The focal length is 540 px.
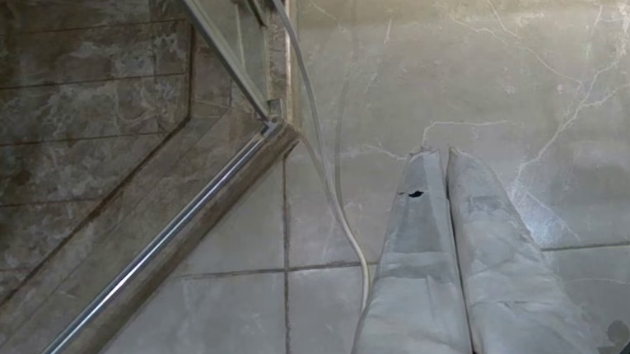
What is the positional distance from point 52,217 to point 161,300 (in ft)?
0.54

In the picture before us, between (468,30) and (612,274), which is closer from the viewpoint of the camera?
(612,274)

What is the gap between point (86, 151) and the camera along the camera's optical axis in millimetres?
702

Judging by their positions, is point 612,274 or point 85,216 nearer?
point 612,274

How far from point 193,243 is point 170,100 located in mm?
187

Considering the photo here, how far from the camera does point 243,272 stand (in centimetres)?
64.9

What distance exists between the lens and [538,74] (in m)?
0.66

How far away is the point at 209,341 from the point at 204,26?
14.32 inches

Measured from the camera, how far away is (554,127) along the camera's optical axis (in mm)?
640

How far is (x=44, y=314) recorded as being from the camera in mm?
646

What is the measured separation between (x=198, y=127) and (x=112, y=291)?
21.5 cm

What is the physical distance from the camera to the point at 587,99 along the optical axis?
2.109 ft

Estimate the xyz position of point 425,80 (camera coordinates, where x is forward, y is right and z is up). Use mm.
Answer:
(687, 145, 126)

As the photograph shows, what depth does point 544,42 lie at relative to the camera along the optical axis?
67.4 cm

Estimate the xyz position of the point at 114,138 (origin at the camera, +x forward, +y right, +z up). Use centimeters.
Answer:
(70.2, -24.3, 4.6)

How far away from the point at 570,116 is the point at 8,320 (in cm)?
71.3

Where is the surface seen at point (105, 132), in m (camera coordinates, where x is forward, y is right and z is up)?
(0.706, -0.255, 0.054)

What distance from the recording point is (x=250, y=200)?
26.61 inches

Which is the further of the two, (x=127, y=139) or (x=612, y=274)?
(x=127, y=139)

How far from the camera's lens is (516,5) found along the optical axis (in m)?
0.70

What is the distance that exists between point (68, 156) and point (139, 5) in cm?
22.2
